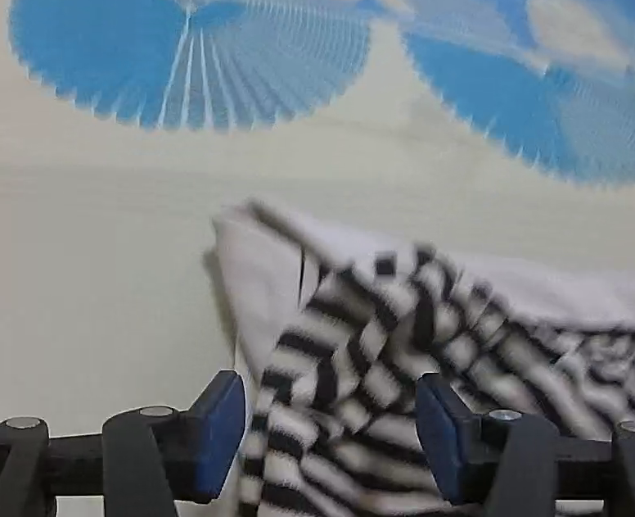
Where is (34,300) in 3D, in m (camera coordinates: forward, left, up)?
(0.259, 0.130, -0.020)

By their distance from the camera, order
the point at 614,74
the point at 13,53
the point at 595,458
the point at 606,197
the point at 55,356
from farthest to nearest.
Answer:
the point at 614,74
the point at 606,197
the point at 13,53
the point at 55,356
the point at 595,458

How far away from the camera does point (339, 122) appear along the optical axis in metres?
0.38

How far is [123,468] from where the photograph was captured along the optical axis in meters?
0.08

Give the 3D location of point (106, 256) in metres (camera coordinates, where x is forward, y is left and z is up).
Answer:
(0.283, 0.102, 0.000)

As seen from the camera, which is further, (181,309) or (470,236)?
(470,236)

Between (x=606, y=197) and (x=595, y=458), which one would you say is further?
(x=606, y=197)

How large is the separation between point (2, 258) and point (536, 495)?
10.43 inches

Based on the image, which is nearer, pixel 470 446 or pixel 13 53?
pixel 470 446

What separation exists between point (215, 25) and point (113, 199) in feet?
0.56

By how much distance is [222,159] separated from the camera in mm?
335

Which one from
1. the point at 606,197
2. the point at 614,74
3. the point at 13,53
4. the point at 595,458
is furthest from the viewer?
the point at 614,74

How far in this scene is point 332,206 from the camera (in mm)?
336

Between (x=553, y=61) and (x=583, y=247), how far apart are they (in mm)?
221

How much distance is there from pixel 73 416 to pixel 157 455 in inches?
6.81

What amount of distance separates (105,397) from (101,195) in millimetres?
110

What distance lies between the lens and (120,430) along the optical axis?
0.09 meters

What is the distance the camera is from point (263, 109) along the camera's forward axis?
1.204 ft

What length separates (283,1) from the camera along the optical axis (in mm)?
442

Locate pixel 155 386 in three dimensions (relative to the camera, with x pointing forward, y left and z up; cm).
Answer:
(25.5, 7.1, -5.5)

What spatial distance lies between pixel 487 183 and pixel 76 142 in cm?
25.4

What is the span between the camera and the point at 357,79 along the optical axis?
409 mm

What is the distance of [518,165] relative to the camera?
403 mm
